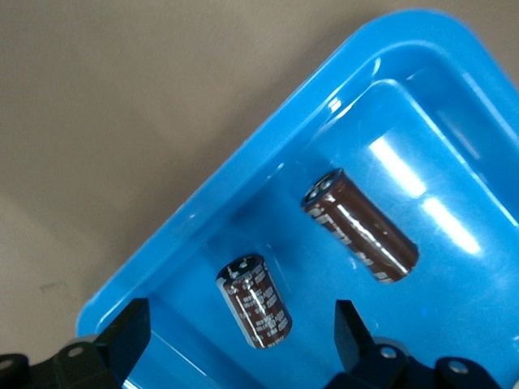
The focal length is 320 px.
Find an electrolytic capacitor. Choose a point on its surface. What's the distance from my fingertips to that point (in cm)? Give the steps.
Where the fingertips would meet: at (242, 316), depth ≈ 16.4 cm
Electrolytic capacitor: at (334, 202), depth ≈ 15.1 cm
Ahead = object depth - fingertip depth = 15.1 - 16.4 = -1.3 cm
Right of the fingertips ≈ 4.5 cm
Down from the fingertips ≈ -6.0 cm
Straight-line distance = sqrt(ahead^2 + right^2 + down^2) = sqrt((-1.3)^2 + 4.5^2 + (-6.0)^2) = 7.6 cm
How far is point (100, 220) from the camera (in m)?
0.196
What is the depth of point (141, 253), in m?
0.163
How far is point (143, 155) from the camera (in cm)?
18.3
